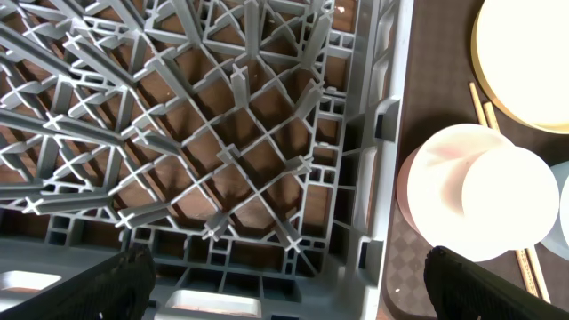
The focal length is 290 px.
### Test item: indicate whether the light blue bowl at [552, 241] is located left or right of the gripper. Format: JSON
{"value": "right"}

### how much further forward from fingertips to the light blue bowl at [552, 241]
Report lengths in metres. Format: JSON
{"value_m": 0.144}

